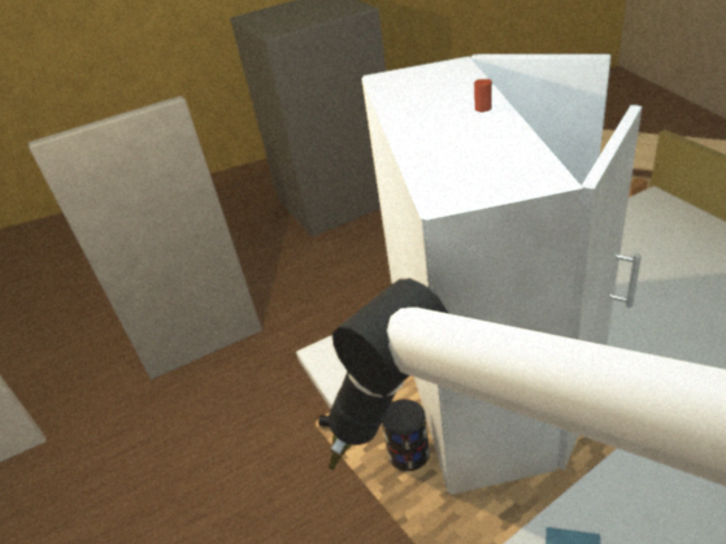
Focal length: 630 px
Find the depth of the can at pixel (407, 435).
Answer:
approximately 997mm
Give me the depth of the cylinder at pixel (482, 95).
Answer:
approximately 862mm
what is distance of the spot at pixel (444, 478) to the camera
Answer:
approximately 1026mm
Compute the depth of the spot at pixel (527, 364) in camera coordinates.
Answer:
approximately 488mm
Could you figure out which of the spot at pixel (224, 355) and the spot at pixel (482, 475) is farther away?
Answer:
the spot at pixel (224, 355)
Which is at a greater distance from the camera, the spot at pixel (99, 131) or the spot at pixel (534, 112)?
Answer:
the spot at pixel (99, 131)
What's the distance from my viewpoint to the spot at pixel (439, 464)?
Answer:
approximately 1065mm
